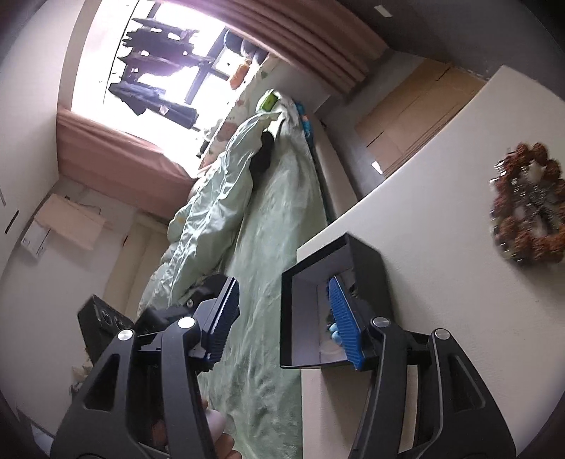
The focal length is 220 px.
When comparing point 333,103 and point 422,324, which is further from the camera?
point 333,103

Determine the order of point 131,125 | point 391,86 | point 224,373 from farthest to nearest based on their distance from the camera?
point 131,125, point 391,86, point 224,373

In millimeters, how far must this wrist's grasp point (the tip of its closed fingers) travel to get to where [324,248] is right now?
99

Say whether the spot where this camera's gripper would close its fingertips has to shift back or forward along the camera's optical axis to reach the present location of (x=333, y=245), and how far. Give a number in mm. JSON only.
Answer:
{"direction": "forward", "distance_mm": 82}

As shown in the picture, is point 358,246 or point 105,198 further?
point 105,198

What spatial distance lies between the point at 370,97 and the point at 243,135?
0.931m

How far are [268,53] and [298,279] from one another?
1558 mm

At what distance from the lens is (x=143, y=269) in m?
1.943

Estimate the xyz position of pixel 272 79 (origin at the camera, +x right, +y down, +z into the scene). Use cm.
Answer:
(-8.1, -104.6, 130.0)

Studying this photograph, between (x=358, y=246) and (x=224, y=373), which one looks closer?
(x=358, y=246)

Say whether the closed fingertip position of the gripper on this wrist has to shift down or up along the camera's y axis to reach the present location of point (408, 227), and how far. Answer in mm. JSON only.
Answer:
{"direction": "up", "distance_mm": 35}

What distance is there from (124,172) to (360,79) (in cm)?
217.8

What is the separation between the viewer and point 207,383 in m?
0.421

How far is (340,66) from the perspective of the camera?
111.1 centimetres

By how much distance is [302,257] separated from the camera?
0.334 m

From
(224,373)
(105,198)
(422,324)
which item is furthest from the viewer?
(105,198)

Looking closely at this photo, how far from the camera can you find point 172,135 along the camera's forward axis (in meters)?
2.139

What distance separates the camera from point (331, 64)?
1.091 meters

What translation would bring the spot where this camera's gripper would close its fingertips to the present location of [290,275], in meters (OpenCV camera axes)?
(0.007, 0.024, 0.128)

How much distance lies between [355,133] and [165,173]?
1.573 m

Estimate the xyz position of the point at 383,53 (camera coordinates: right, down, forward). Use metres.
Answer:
(0.728, -1.259, 1.074)

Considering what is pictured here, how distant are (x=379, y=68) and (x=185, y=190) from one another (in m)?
1.911

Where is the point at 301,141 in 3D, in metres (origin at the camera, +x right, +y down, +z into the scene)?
(0.071, -0.325, 0.789)

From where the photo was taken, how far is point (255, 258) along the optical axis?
49.3cm

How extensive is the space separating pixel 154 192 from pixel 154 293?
3.851ft

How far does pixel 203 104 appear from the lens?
2226 mm

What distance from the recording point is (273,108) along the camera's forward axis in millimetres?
1082
